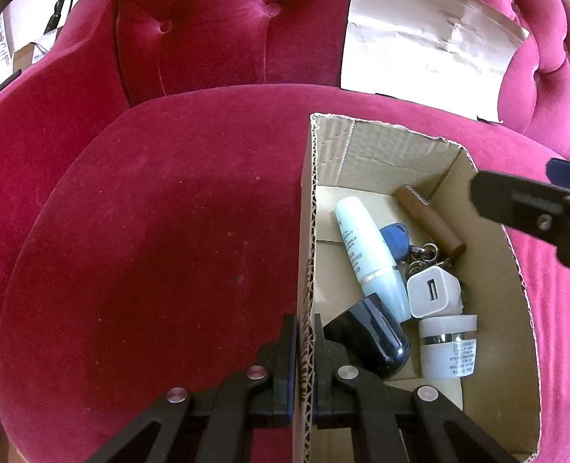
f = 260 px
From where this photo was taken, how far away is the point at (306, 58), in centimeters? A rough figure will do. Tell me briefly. Along the camera's viewing axis, the point at (306, 58) is 34cm out.
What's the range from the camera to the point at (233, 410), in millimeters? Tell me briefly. The point at (233, 410) is at a depth of 59mm.
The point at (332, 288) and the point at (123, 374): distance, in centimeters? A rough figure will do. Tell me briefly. The Euclidean distance from the point at (332, 288) to the point at (123, 374) measures 15cm.
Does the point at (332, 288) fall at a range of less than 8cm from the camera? No
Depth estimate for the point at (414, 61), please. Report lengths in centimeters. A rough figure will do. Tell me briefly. From where the picture was taken, the point at (414, 61) is about 31cm away.
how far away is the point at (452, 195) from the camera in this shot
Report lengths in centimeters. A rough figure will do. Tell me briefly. The point at (452, 195) sits 17cm from the camera.
